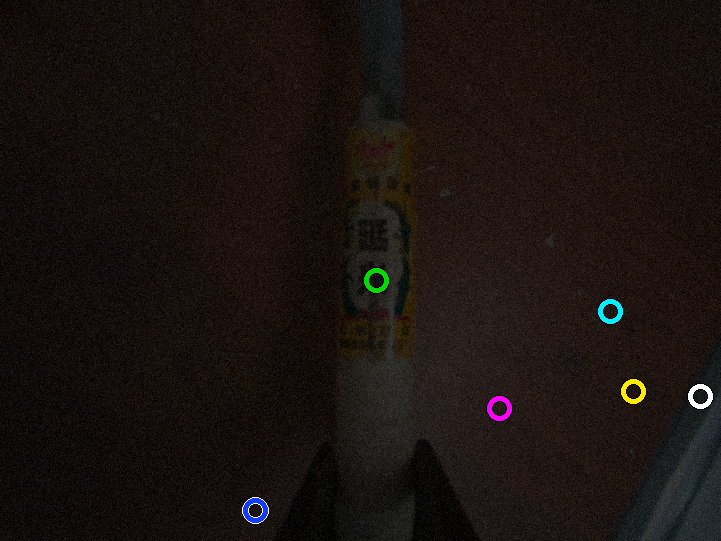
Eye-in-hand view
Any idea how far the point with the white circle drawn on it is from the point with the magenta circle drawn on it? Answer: around 11.0 cm
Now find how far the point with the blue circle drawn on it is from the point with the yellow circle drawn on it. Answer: around 18.5 cm
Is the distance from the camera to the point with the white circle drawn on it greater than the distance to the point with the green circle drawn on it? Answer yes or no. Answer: yes
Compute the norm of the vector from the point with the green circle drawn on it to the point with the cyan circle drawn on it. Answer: around 13.4 cm
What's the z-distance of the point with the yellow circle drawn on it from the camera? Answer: around 14.2 cm
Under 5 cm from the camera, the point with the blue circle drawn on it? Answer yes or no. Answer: no
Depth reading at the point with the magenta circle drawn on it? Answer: around 13.7 cm
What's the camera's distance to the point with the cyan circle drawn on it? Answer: around 14.3 cm
